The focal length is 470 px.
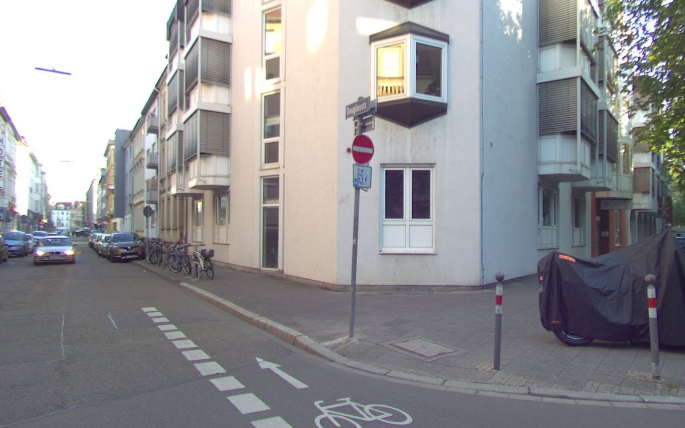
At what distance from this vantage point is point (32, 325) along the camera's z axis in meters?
8.13

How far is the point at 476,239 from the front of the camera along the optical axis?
1109 cm

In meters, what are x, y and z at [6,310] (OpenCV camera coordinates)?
(-6.66, 1.87, 9.74)

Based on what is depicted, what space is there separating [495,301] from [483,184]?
3.05m

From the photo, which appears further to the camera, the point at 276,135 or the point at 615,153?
the point at 615,153

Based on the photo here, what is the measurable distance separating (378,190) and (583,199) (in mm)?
13439

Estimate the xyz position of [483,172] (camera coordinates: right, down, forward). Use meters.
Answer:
(3.43, -0.97, 11.28)

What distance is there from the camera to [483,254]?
11148 millimetres

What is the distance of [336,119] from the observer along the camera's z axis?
37.9 feet

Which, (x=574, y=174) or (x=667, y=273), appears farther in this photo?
(x=574, y=174)

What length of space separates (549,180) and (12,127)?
60.1 metres

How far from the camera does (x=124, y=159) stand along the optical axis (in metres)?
60.2

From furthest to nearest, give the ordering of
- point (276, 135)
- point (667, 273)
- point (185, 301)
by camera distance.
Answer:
point (276, 135)
point (185, 301)
point (667, 273)

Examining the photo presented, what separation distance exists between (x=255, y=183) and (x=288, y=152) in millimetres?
3071

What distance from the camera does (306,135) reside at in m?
13.0

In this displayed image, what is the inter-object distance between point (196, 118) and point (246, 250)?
5.82 metres

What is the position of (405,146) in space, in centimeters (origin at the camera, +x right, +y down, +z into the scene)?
(152, -157, 1128)

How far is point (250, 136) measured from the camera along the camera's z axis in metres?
17.3

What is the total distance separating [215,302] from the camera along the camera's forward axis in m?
10.8

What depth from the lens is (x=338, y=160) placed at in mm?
11399

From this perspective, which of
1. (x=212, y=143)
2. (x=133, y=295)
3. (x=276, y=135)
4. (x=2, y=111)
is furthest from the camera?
(x=2, y=111)

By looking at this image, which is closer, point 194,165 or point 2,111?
point 194,165

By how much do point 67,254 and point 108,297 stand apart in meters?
15.6
